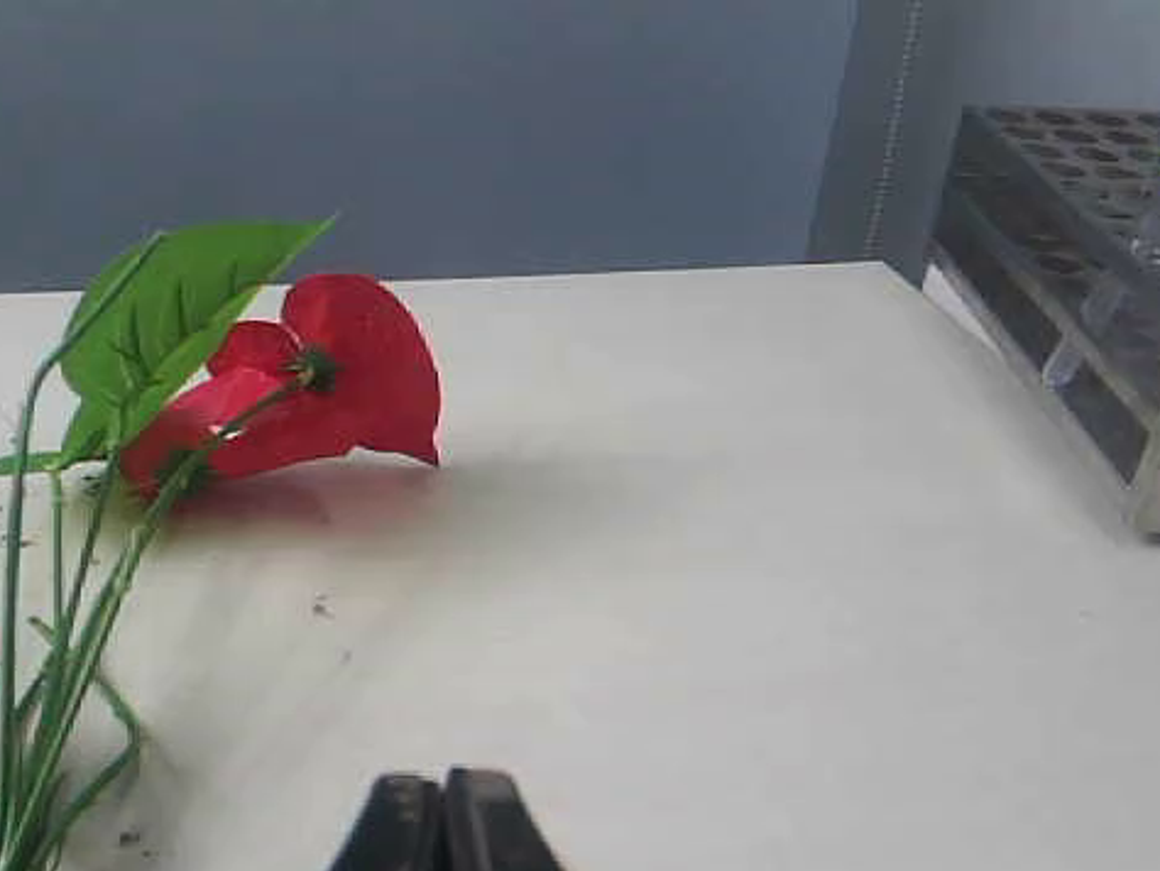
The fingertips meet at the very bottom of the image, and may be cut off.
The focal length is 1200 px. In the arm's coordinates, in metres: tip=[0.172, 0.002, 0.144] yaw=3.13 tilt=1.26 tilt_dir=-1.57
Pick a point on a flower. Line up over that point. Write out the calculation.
Flower: at (312, 382)
Going straight down, the gripper lands: below the image
Gap right in the image: about -0.052 m
Gap up in the image: about 0.335 m
Image right, in the arm's axes = (cos(yaw), sin(yaw)) = (cos(3.13), sin(3.13)) = (-1.000, 0.012)
Image up, in the arm's axes = (-sin(yaw), cos(yaw)) = (-0.012, -1.000)
Move = gap right * image right + gap up * image up = -0.052 * (-1.000, 0.012) + 0.335 * (-0.012, -1.000) = (0.048, -0.336) m
Goal = tip + move = (0.172, 0.002) + (0.048, -0.336) = (0.220, -0.334) m
Distance to move = sqrt(0.048^2 + (-0.336)^2) = 0.339 m
Lined up to begin with (within 0.02 m)? 0.339 >= 0.02, so no
